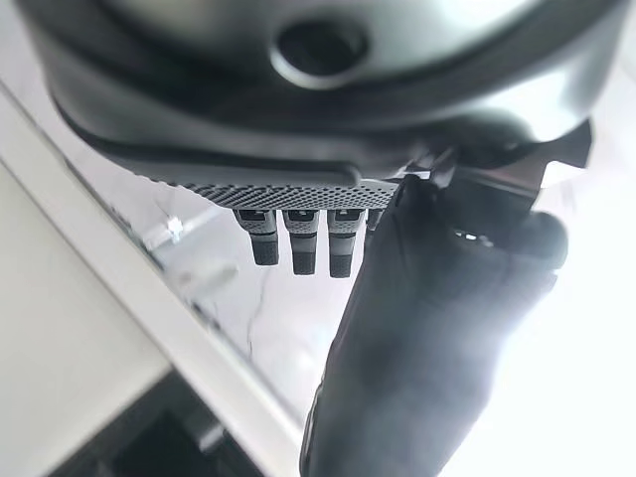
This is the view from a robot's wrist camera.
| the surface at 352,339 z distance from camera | 8.0cm. |
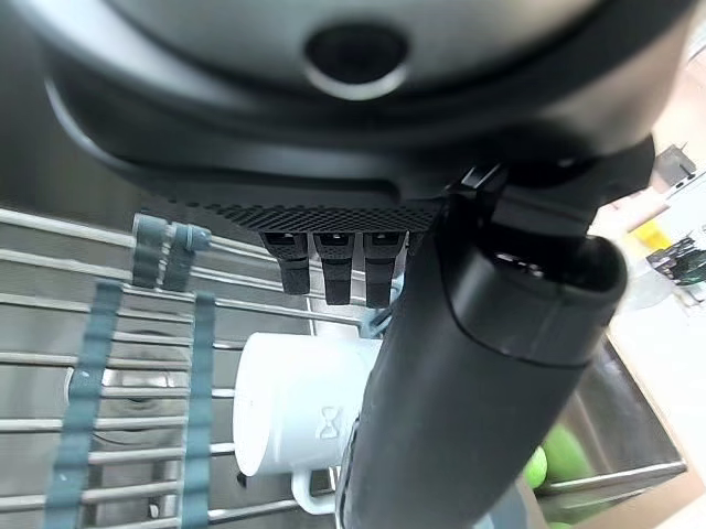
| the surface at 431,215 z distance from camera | 8.2cm. |
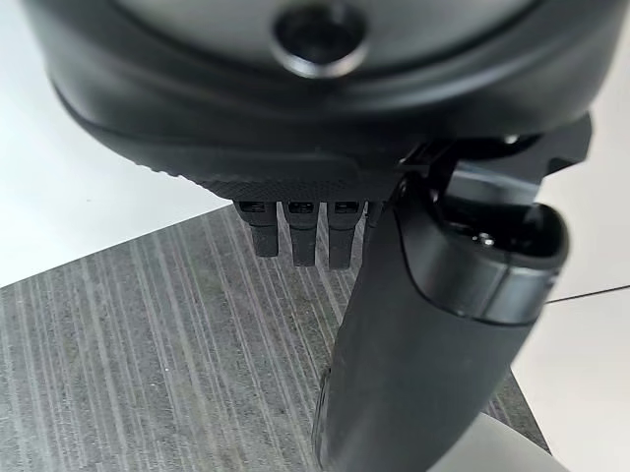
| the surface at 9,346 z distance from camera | 56.5cm. |
